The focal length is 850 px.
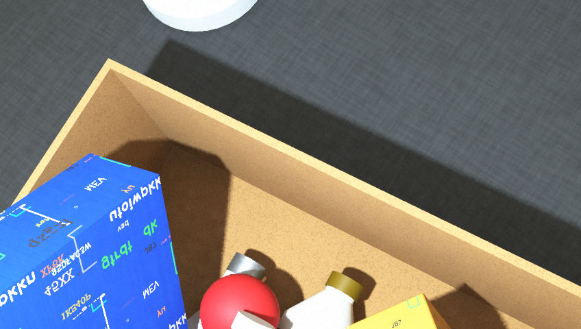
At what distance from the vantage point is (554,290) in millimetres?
559

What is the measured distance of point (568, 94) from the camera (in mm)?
767

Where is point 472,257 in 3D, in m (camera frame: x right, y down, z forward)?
(0.127, 0.065, 0.595)

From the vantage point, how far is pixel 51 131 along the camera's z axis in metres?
0.844

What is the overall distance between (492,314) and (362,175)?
16.7 cm

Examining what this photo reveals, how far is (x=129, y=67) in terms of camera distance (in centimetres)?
85.4

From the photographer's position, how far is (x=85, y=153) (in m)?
0.681

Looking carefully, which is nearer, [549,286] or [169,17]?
[549,286]

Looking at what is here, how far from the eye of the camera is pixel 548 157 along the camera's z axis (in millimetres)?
750

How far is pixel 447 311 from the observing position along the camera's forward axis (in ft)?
2.353

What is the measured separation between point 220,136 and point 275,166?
5.0cm

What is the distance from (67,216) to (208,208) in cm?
23.7

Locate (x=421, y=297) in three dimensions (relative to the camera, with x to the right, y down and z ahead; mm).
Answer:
(91, 92, 592)

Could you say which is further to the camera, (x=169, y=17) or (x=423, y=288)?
(x=169, y=17)

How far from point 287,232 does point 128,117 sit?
0.174m

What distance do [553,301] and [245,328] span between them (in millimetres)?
217

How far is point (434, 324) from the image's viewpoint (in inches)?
22.76

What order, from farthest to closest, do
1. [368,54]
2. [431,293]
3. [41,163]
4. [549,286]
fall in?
[368,54] > [431,293] > [41,163] > [549,286]

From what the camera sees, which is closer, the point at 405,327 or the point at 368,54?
the point at 405,327

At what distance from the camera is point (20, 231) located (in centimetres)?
54.9

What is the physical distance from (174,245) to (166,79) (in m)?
0.171

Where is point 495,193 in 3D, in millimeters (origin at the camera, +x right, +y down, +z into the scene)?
(179, 25, 747)

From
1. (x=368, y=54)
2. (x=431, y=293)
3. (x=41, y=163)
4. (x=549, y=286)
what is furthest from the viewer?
(x=368, y=54)
